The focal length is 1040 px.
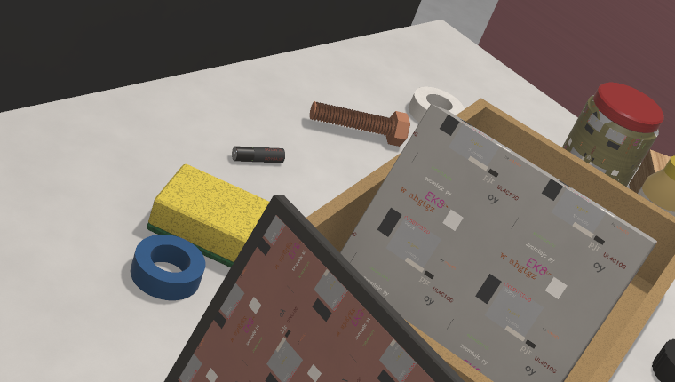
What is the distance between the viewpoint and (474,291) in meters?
0.819

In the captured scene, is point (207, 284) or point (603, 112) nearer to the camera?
point (207, 284)

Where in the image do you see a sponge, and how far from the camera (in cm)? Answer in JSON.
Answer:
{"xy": [206, 213], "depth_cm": 85.6}

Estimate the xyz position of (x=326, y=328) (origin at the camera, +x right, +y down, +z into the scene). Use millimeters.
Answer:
(-6, 77, 582)

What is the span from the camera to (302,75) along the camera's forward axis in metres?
1.157

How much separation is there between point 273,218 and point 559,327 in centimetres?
29.5

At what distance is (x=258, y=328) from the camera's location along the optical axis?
2.012ft

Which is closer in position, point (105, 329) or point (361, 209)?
point (105, 329)

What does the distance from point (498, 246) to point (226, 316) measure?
27.0 centimetres

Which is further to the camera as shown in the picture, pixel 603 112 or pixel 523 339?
pixel 603 112

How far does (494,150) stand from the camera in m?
0.817

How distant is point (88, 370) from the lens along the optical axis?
0.731 meters

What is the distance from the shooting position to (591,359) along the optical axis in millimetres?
919

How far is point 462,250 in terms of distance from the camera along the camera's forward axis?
2.702 feet

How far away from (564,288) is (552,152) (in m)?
0.282

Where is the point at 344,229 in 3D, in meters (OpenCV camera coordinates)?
(0.006, 0.033, 0.891)

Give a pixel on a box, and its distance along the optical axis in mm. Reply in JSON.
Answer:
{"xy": [494, 256], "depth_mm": 815}

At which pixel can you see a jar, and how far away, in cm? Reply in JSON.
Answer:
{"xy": [615, 131], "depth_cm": 110.1}

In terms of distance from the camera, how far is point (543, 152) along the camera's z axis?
105.7cm

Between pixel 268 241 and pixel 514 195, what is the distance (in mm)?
271
